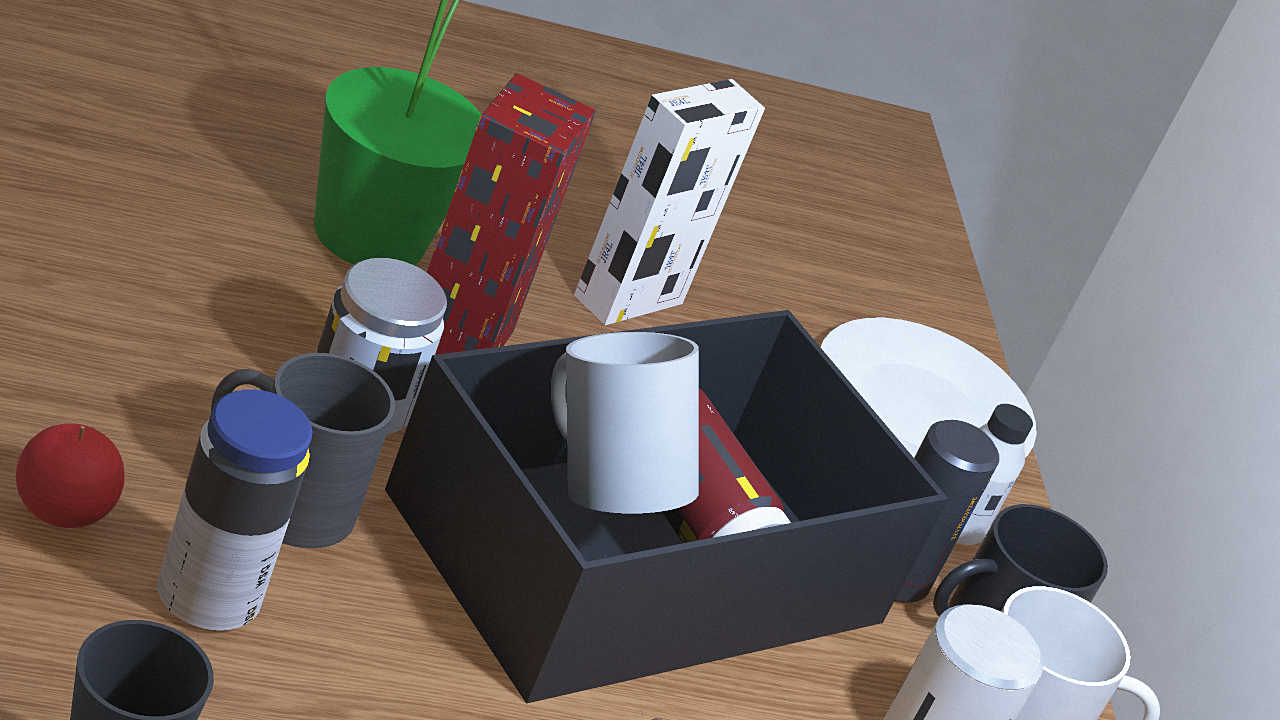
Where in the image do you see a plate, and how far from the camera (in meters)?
(920,377), 2.044 meters

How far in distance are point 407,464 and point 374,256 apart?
10.08 inches

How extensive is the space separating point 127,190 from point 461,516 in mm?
424

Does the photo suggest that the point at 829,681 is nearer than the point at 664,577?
No

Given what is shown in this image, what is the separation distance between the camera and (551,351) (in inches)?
67.88

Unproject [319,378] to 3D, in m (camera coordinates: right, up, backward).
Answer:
(-0.209, -0.012, -1.677)

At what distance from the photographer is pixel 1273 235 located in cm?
220.8

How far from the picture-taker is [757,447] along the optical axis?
6.179 ft

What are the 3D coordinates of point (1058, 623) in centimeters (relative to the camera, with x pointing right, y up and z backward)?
(28.6, -18.0, -175.8)

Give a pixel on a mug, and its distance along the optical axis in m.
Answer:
(331, 452), 1.620 m

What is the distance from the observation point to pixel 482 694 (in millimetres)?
1618

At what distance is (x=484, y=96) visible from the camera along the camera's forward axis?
216.7 centimetres

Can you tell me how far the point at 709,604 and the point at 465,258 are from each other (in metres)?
0.323

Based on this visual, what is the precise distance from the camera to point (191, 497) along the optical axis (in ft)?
5.029

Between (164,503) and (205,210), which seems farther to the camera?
(205,210)

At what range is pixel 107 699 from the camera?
4.739ft

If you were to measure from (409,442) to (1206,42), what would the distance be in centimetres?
275.4

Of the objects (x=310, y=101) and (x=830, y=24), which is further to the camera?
(x=830, y=24)

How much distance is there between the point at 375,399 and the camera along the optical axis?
5.485ft
